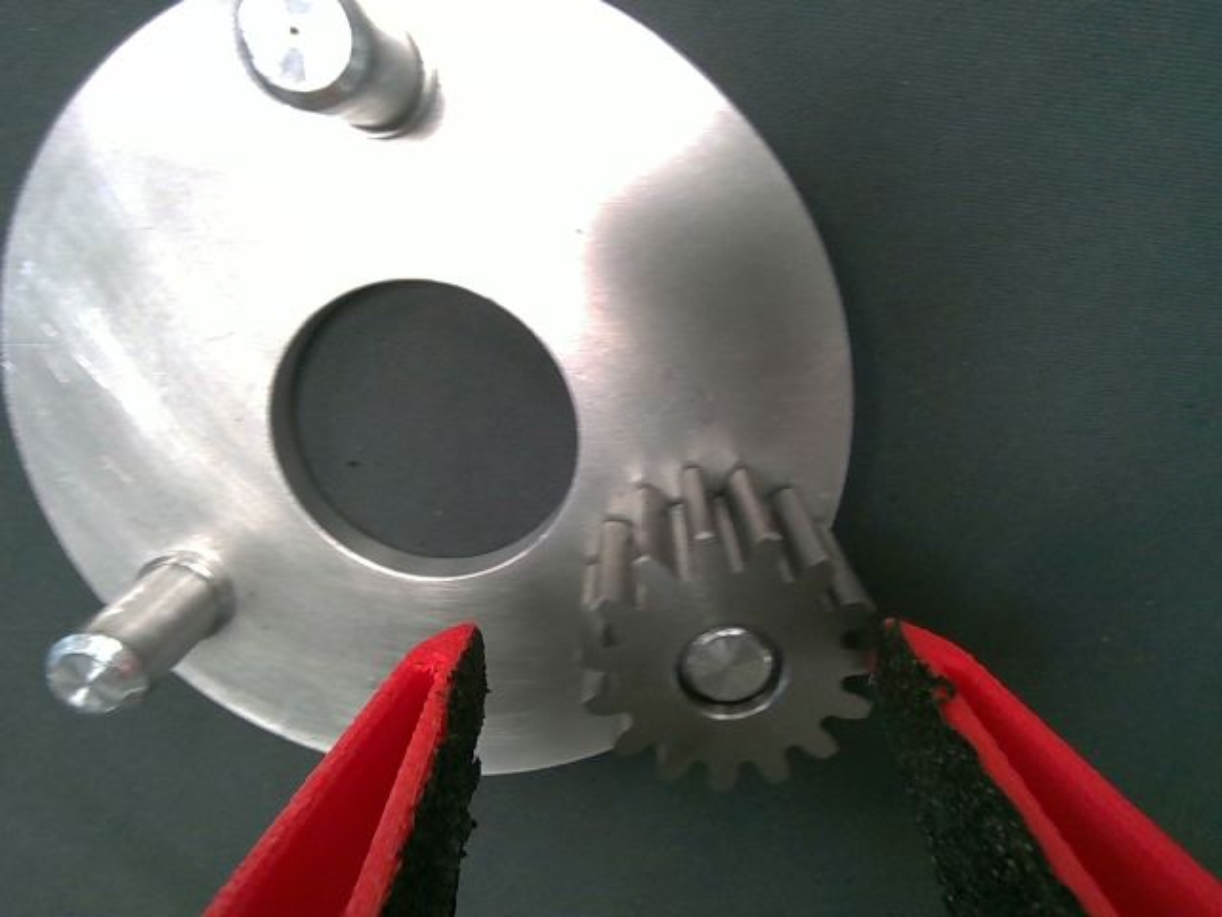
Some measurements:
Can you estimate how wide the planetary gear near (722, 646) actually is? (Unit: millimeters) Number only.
35
